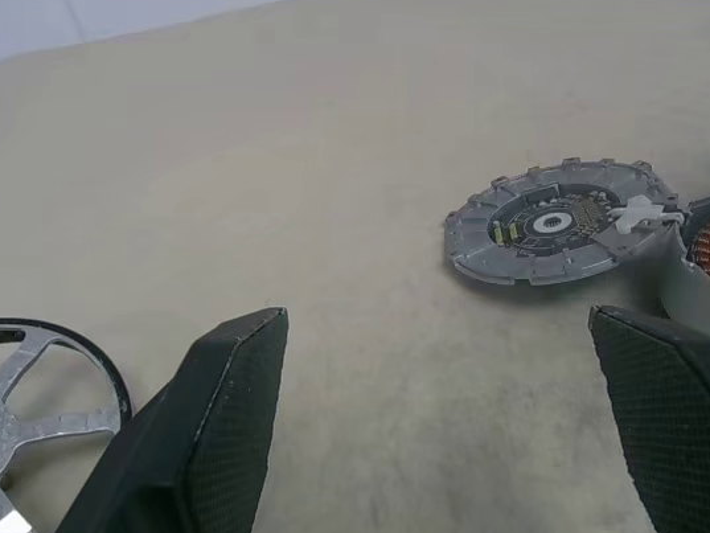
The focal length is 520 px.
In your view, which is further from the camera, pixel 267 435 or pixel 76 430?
pixel 76 430

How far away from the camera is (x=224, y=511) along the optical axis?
0.221 feet

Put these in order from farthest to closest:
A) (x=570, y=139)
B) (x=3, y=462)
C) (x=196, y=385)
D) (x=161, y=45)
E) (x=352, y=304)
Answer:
(x=161, y=45)
(x=570, y=139)
(x=352, y=304)
(x=3, y=462)
(x=196, y=385)

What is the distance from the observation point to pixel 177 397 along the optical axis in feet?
0.222

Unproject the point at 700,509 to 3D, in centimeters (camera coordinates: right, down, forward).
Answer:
(4.5, 3.2, 6.5)

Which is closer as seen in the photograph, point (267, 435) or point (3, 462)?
point (267, 435)

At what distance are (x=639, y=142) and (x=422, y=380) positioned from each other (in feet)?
0.657

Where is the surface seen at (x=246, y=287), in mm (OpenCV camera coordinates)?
(-46, 9, 228)

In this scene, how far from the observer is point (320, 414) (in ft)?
0.569

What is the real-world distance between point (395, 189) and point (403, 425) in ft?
0.467

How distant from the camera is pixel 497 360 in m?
0.182

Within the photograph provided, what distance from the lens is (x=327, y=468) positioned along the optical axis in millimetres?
158

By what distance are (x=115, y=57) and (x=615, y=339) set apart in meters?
0.572

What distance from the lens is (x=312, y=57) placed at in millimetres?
462

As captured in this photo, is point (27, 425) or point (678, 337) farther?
point (27, 425)

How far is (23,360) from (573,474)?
180 millimetres

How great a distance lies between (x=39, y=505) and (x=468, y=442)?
0.130 meters

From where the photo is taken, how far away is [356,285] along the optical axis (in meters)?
0.221

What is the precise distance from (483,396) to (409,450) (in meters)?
0.032

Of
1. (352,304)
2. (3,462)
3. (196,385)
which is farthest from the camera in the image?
(352,304)

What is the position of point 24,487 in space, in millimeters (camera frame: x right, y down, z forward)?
(-102, 68, 163)

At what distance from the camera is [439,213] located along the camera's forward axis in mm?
255

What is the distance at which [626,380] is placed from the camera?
0.087 m
